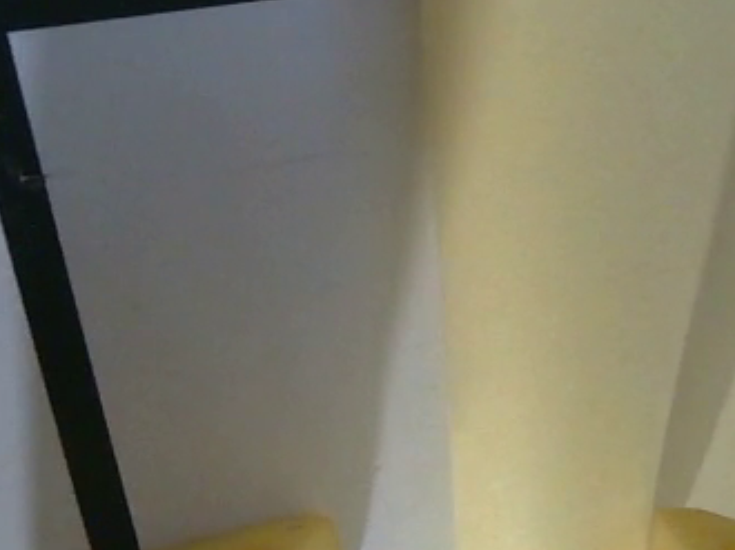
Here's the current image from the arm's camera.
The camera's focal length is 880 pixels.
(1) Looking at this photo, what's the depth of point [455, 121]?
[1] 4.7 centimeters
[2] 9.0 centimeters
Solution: 2
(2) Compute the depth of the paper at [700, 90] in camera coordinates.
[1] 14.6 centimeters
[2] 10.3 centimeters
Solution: 2
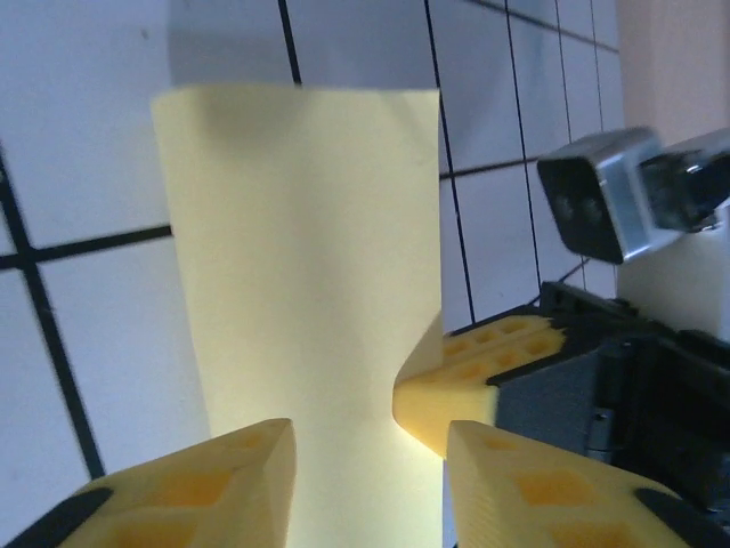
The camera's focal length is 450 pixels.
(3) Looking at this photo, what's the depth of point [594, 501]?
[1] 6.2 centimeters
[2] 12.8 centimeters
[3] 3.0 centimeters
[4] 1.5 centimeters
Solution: 1
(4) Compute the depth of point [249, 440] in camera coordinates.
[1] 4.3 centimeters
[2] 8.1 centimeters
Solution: 2
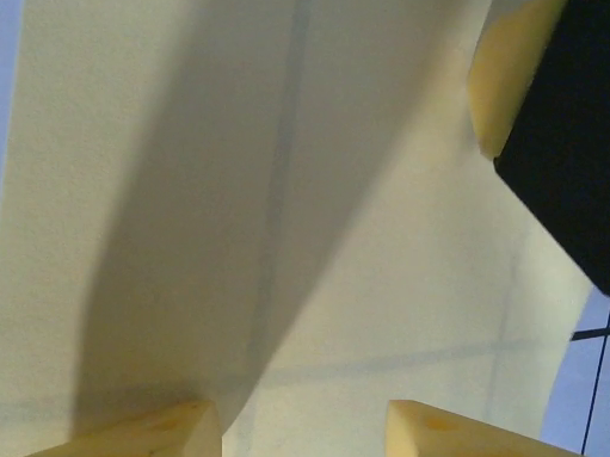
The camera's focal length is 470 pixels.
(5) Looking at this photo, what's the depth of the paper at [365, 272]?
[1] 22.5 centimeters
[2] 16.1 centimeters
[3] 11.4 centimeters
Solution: 3
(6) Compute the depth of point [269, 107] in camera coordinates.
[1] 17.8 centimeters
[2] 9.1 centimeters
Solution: 2
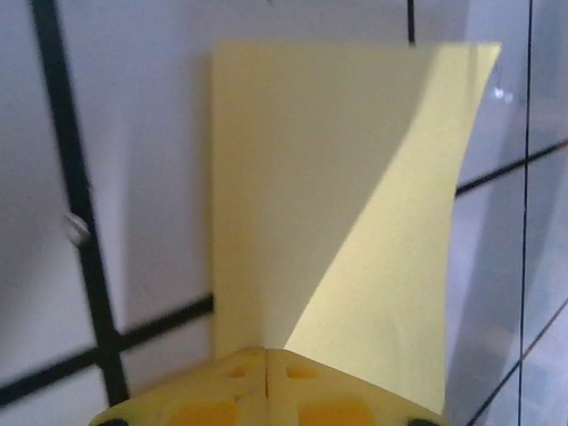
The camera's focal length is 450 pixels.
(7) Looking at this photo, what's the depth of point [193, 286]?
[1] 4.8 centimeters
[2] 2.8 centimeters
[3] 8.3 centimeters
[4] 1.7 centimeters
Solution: 3
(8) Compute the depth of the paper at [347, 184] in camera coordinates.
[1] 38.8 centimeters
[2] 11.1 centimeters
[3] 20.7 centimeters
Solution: 2
